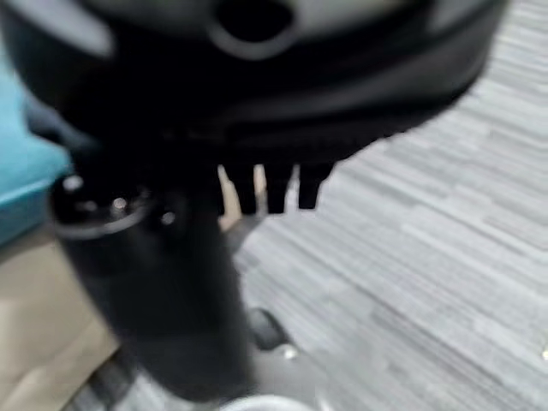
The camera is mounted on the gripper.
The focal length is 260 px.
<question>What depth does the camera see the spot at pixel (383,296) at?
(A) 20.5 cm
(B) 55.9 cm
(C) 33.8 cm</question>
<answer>B</answer>
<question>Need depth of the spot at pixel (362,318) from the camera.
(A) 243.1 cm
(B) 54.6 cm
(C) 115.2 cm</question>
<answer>B</answer>
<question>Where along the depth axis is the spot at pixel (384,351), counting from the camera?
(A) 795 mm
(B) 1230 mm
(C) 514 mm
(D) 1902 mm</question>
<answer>C</answer>
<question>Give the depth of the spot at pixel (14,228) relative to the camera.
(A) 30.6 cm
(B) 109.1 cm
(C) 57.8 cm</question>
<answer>A</answer>
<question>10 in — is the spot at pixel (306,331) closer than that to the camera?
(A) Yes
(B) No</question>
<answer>B</answer>
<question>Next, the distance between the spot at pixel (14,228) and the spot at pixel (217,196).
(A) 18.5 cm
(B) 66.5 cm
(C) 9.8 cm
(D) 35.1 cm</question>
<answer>D</answer>
